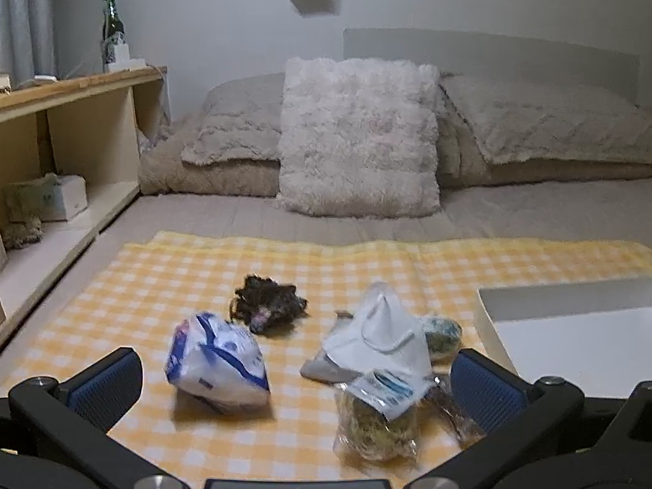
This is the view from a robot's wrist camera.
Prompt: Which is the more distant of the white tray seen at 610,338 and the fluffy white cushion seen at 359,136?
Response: The fluffy white cushion

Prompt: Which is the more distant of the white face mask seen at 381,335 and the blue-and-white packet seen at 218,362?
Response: The white face mask

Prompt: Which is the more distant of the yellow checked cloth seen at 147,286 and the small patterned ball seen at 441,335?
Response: The yellow checked cloth

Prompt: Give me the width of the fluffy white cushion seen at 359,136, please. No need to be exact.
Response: 35 centimetres

